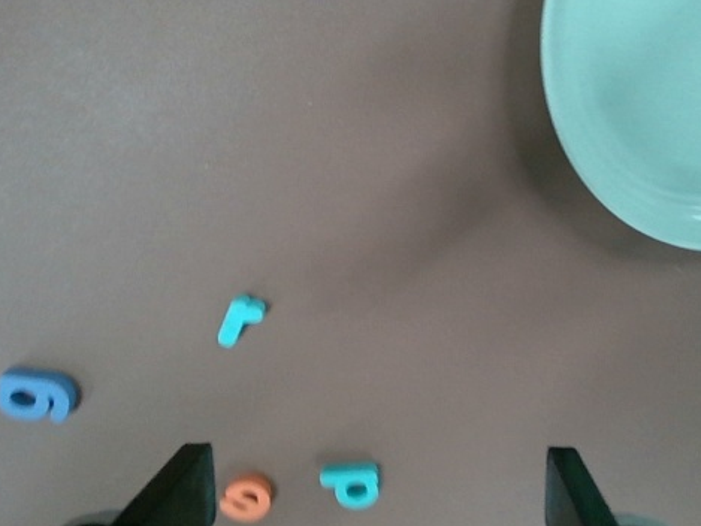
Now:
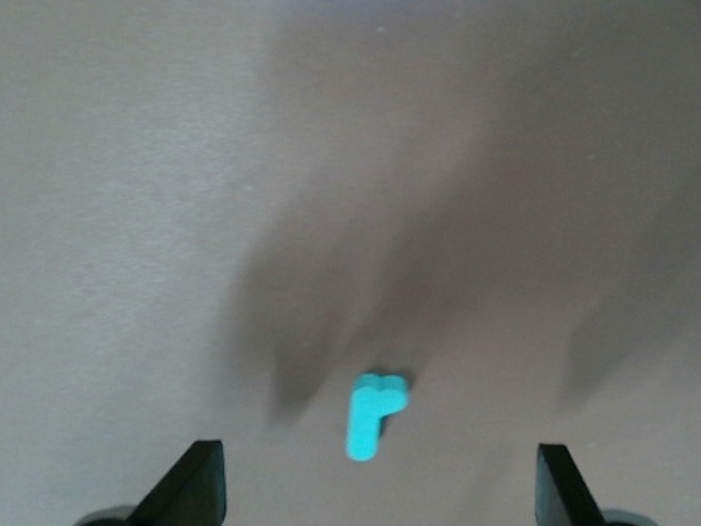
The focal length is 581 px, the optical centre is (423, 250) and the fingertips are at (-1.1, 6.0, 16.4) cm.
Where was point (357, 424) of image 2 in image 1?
[227, 323]
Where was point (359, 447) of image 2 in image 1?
[225, 337]
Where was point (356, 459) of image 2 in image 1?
[222, 345]
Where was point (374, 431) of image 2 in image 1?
[237, 329]
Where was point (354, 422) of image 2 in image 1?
[226, 322]
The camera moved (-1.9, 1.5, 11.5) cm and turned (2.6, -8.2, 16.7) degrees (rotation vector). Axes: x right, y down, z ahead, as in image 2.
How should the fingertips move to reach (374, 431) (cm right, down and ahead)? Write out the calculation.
Match in image 1: (237, 329)
Lens distortion: small
Corrected for the turn = (237, 329) rotated by (-2.6, 8.2, -16.7) degrees = (356, 390)
Shift in y = 390 − 431 = -41 px
Pixels from centre = 390 − 250 = 140 px
Depth = (focal length × move down − pixels from centre × move ahead) / shift = (581 × 1.5 − 140 × 11.5) / (-41) = (871.5 − 1610) / (-41) = -738.5 / (-41) = 18.0 cm
Right of the camera = (x − centre x) × depth / focal length = (374 − 423) × 18.0 / 581 = -1.5 cm
Down from the camera = (y − centre y) × depth / focal length = (431 − 250) × 18.0 / 581 = 5.6 cm
Offset = (right, down, depth) − fingertips = (-1.5, 5.6, 18.0) − (-1.1, 6.0, 16.4) = (-0.4, -0.4, 1.6) cm
Between the fingers? no
